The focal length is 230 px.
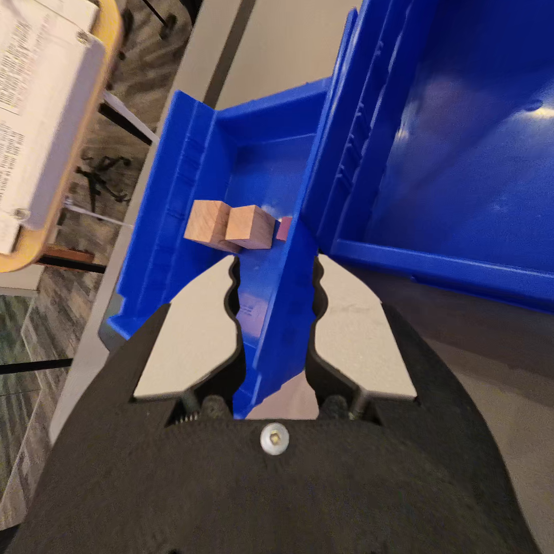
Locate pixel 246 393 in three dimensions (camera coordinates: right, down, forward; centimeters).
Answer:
(-2.3, 8.9, 17.7)

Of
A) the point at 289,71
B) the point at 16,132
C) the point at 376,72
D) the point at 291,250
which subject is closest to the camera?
the point at 291,250

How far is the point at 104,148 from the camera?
9.035ft

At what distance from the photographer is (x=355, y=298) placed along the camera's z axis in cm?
9.4

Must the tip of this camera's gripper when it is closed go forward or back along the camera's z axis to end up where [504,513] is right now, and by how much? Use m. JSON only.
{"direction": "back", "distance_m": 0.100}

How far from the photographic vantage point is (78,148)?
0.861 ft

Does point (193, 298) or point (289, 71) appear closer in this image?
point (193, 298)

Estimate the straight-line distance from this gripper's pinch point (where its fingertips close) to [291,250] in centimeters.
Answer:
1.4

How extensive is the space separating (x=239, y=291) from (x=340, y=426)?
0.839 ft

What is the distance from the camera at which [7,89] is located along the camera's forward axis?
241 millimetres

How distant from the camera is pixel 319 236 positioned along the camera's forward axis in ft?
0.55

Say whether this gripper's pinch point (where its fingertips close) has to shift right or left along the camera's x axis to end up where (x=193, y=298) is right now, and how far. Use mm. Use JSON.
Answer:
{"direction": "left", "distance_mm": 34}

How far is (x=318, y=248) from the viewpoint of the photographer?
0.18 meters

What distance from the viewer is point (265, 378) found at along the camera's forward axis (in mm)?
165

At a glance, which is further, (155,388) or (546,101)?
(546,101)

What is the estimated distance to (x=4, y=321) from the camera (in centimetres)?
373.9

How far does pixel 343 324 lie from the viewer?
0.269 ft

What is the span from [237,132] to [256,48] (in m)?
0.17

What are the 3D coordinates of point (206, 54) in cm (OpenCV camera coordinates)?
(-13.7, -42.9, 44.8)

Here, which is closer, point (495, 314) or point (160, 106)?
point (495, 314)

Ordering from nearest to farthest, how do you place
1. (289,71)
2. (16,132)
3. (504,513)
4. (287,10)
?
1. (504,513)
2. (16,132)
3. (289,71)
4. (287,10)

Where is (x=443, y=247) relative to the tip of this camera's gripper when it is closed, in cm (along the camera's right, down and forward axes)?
(13.4, -1.3, 4.5)

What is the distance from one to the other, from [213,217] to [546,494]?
1.100ft

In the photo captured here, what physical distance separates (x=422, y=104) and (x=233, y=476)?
0.30 metres

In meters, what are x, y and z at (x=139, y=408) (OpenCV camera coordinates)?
(-0.034, 0.033, 0.058)

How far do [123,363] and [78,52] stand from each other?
33.8 cm

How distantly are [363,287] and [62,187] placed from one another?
1.105ft
